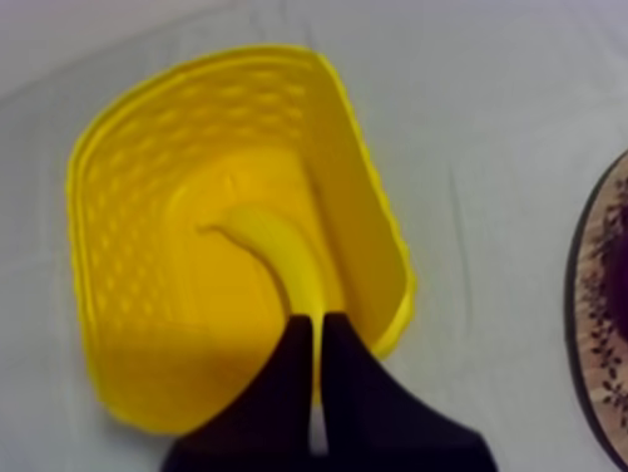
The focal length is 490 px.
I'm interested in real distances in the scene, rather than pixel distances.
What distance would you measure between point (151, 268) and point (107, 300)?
57 mm

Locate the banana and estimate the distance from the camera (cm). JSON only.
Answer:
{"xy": [272, 245], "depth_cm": 36.6}

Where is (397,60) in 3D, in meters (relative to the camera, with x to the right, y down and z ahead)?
(0.077, -0.160, 0.420)

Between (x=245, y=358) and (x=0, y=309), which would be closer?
(x=245, y=358)

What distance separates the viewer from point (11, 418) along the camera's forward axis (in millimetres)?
370

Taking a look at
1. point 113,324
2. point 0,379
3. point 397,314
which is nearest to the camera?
point 397,314

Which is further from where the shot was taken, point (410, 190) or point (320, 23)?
point (320, 23)

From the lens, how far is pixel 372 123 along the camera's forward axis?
1.330 ft

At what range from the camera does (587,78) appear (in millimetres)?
383

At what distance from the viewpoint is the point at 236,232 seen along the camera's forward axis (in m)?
0.375

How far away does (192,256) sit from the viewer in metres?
0.375

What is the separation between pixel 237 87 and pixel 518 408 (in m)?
0.306

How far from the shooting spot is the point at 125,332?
0.303 metres

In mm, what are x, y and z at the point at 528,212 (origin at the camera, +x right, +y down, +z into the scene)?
(170, -19, 359)

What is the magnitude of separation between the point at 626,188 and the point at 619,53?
15.8cm

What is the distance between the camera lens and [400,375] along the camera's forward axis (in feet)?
1.111

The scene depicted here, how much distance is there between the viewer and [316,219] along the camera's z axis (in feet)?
1.216

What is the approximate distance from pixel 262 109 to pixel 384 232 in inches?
5.83
